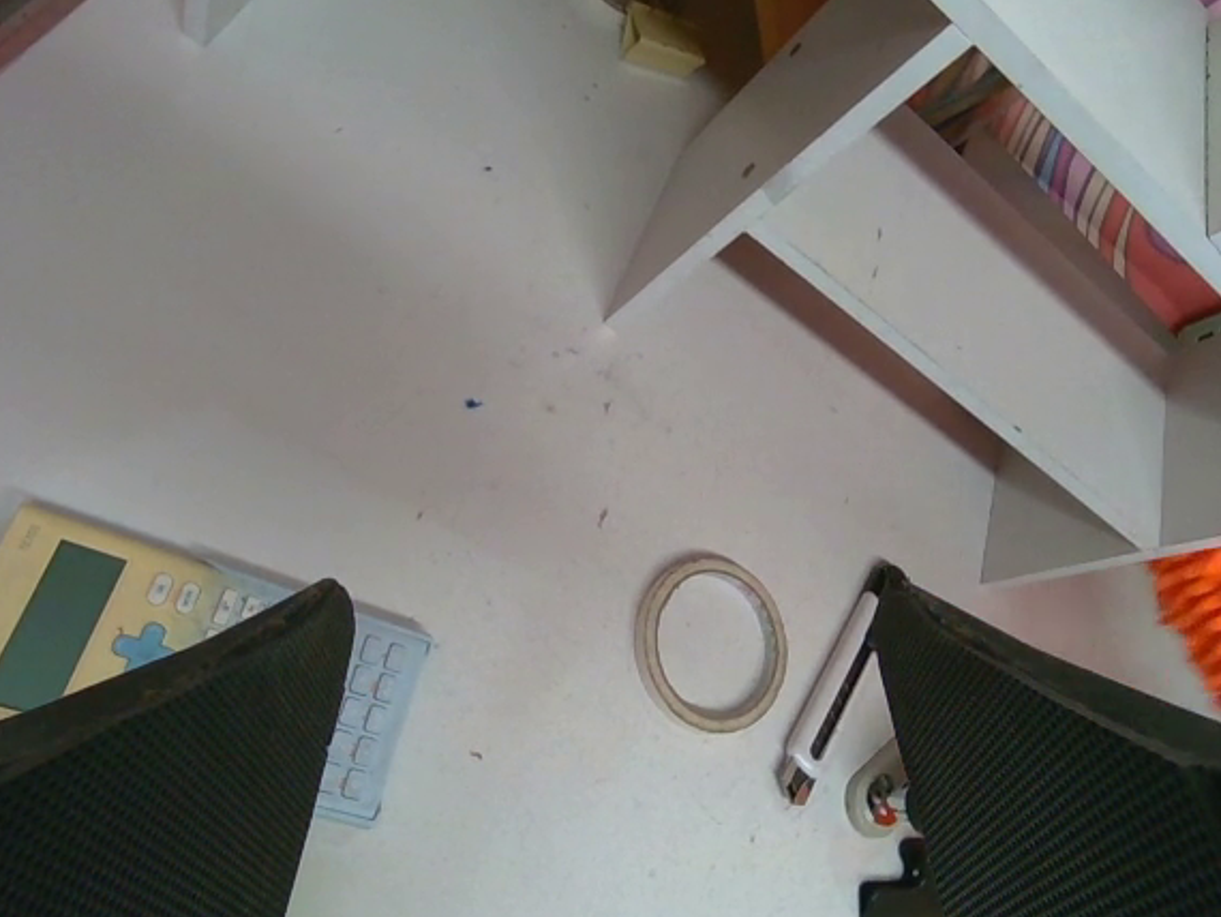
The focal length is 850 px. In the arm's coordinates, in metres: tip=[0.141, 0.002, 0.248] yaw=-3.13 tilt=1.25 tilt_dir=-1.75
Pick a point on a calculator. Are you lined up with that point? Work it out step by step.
Calculator: at (80, 603)
Going straight down, the gripper lands at: (320, 700)
Gap right in the image ~ -0.092 m
Gap up in the image ~ 0.028 m
Image right, in the arm's axes = (cos(yaw), sin(yaw)) = (cos(-3.13), sin(-3.13)) = (-1.000, -0.012)
Image up, in the arm's axes = (-sin(yaw), cos(yaw)) = (0.012, -1.000)
Move = gap right * image right + gap up * image up = -0.092 * (-1.000, -0.012) + 0.028 * (0.012, -1.000) = (0.092, -0.027) m
New position = tip + move = (0.141, 0.002) + (0.092, -0.027) = (0.233, -0.025) m
Distance to move = sqrt(0.092**2 + (-0.027)**2) = 0.096 m
Lined up (within 0.02 m)? 0.096 >= 0.02, so no
